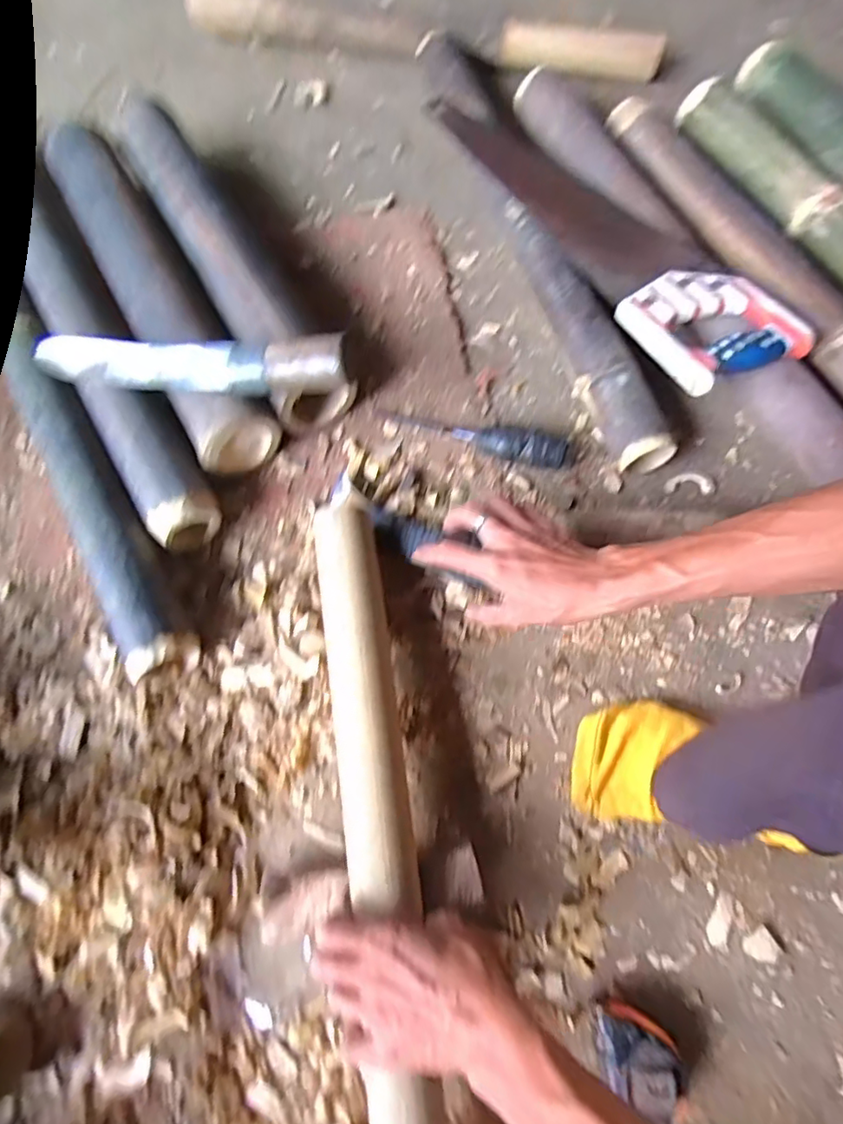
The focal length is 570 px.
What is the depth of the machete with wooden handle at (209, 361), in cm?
52.1
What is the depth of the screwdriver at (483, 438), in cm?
58.2
